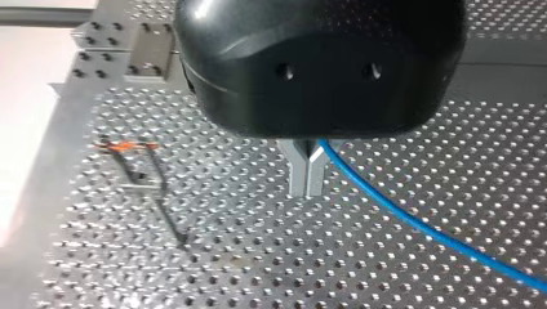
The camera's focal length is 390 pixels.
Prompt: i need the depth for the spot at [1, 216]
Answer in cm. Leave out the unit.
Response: 41.9

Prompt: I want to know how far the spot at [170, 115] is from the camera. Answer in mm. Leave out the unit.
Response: 471

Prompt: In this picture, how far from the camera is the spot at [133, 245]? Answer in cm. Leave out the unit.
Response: 38.8

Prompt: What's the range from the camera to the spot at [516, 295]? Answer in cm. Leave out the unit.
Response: 36.6

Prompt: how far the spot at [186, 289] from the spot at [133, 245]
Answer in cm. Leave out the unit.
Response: 7.1

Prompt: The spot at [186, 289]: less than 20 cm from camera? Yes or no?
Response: No.

